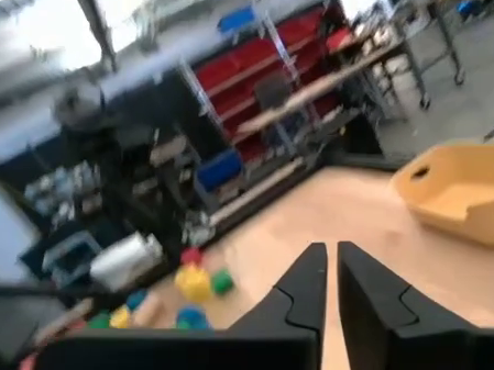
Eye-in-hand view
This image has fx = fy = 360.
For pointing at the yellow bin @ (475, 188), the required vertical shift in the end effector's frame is down.
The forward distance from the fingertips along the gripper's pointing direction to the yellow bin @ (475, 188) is 31.1 centimetres.
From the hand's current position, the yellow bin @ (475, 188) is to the right.
